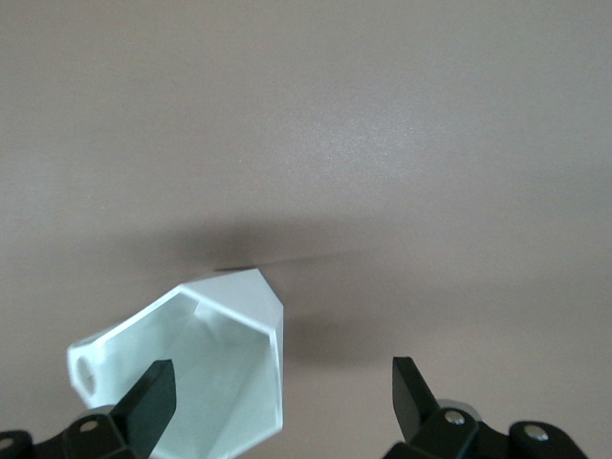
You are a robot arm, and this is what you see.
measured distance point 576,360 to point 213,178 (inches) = 11
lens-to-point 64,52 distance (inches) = 9
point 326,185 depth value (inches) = 9
